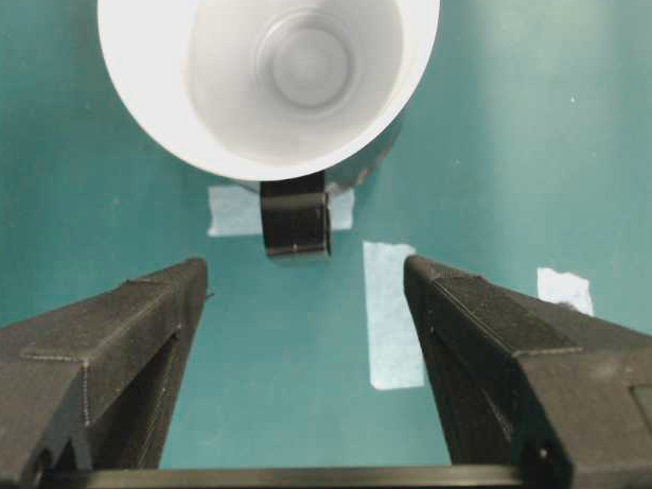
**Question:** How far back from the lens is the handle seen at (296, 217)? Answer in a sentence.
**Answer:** Its depth is about 176 mm.

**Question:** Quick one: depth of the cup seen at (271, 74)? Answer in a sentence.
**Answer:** It's 226 mm away.

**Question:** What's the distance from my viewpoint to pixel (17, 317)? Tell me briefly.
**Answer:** 236 mm.

